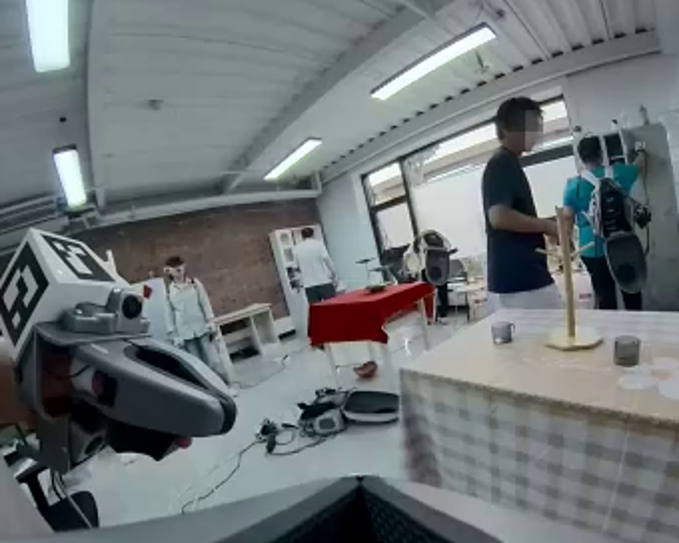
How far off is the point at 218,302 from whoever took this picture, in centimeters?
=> Roughly 472.7 cm.
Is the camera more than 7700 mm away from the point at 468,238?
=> no
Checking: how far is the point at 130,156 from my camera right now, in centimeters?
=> 311.9 cm.
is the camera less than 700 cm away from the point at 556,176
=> yes
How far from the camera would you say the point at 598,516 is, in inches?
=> That's 13.4 in.
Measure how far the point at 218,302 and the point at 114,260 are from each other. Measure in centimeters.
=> Roughly 167.4 cm in a straight line.
